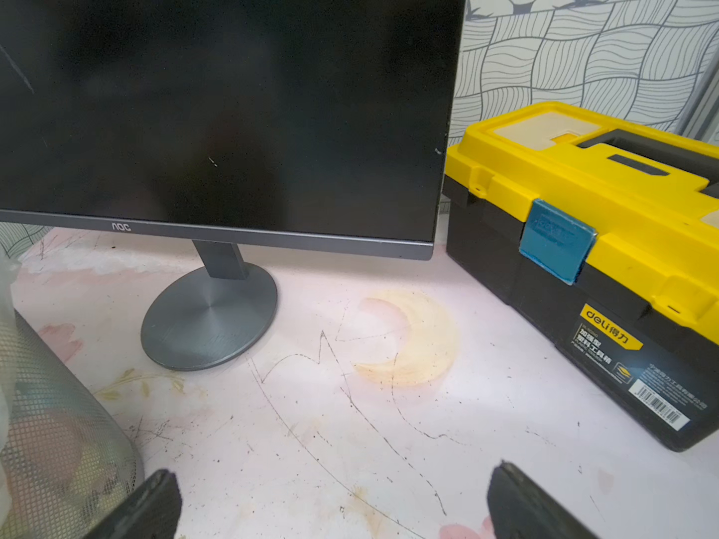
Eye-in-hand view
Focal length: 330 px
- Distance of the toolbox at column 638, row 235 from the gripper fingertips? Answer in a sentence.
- Measured at the fingertips, my distance to the toolbox at column 638, row 235 is 12.2 in.
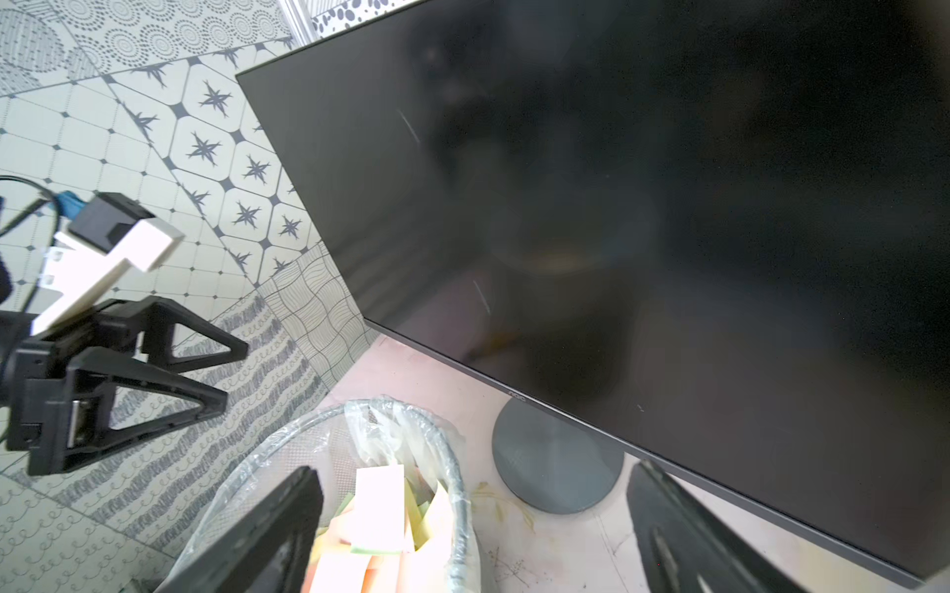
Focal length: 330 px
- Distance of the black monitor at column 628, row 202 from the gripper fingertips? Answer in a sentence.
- Measured at the fingertips, my distance to the black monitor at column 628, row 202 is 6.4 in.
